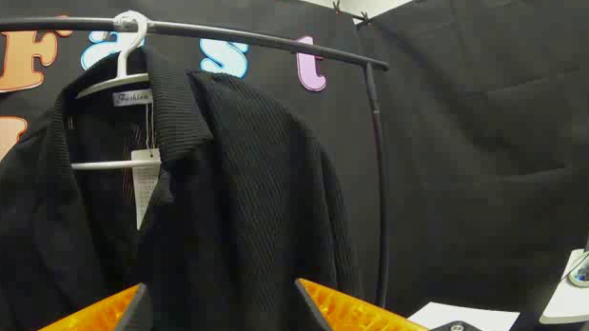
Operator: Work out whether the surface at 416,68 or the rail near 271,42 is the more distant one.
A) the rail near 271,42 B) the surface at 416,68
Robot: B) the surface at 416,68
Operator: How far does the jacket near 194,223 lie from the point of view of this shot?
A) 22 cm B) 10 cm
Robot: A) 22 cm
Operator: Which one is farther, camera-wise: the surface at 128,67 or the surface at 239,240?
A) the surface at 239,240 B) the surface at 128,67
Robot: B) the surface at 128,67
Operator: How far does the surface at 201,104 lie from the point of view of this shot?
A) 24 cm B) 14 cm
Robot: A) 24 cm
Operator: Tell me how far into the scene the surface at 276,272 sits, measured from the camera.
A) 23 cm B) 47 cm C) 11 cm
Robot: A) 23 cm
Operator: Between the rail near 271,42 and the jacket near 194,223, what's the distance?
A) 66 cm B) 30 cm C) 44 cm
Robot: B) 30 cm
Operator: Can you tell how far the surface at 184,207 is from the camera?
A) 22 cm B) 33 cm C) 48 cm D) 15 cm
Robot: A) 22 cm
